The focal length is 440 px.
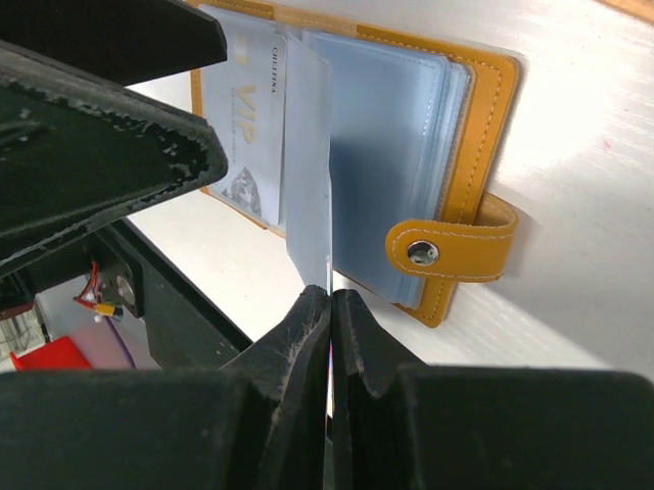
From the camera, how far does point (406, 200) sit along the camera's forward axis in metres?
0.16

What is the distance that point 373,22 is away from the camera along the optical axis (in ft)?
0.49

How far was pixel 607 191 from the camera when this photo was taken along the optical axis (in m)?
0.12

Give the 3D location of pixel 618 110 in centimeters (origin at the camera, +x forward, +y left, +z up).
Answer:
(11.0, -7.5, 3.5)

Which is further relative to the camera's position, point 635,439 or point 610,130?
point 610,130

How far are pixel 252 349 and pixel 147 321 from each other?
37.3 centimetres

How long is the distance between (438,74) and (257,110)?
9.1cm

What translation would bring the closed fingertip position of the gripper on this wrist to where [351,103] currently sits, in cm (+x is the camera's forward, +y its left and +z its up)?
(0.9, -0.7, 6.9)

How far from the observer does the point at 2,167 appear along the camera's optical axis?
3.49 inches

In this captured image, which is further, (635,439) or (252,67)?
(252,67)

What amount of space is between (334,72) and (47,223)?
0.346ft

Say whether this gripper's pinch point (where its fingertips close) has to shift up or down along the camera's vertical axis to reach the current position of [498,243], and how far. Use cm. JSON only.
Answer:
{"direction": "up", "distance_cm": 1.8}

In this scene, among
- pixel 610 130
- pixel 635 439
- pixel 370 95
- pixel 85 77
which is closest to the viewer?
pixel 635 439

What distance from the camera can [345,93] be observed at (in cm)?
15.8

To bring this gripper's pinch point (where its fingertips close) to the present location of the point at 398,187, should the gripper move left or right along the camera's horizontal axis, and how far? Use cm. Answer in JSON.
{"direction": "right", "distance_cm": 2.4}

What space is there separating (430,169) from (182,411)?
0.13m

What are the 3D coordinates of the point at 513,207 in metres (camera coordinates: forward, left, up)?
(0.139, -0.060, 0.012)

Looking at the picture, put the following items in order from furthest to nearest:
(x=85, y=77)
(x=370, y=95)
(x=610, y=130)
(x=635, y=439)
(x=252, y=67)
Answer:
(x=252, y=67) > (x=370, y=95) > (x=610, y=130) > (x=85, y=77) > (x=635, y=439)

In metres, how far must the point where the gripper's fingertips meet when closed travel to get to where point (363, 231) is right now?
0.04

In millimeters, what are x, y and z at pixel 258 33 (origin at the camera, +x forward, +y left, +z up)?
(181, 28, 87)

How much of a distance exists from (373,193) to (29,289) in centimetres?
36.9

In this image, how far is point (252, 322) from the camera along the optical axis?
28.7 centimetres

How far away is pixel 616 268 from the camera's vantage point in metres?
0.12

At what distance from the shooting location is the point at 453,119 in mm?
134

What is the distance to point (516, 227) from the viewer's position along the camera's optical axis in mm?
141

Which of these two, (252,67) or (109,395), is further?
(252,67)

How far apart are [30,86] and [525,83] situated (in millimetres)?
120
